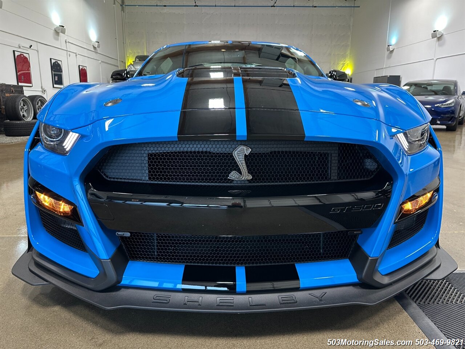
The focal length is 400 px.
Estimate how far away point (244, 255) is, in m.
1.839
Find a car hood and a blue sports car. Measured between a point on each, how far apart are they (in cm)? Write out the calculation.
Car hood: at (222, 96), depth ≈ 185.2 cm
Blue sports car: at (234, 187), depth ≈ 173.5 cm
Difference in the image plane ≈ 41.9 cm
Depth difference = 185.2 - 173.5 = 11.7 cm
Straight-line distance = √(difference in the image plane² + depth difference²) = √(41.9² + 11.7²) = 43.5 cm
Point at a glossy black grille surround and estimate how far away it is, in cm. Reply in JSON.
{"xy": [223, 163], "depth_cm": 173.9}
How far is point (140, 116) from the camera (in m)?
1.708
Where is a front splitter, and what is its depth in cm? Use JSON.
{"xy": [230, 301], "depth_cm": 165.9}
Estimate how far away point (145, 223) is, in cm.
168.0
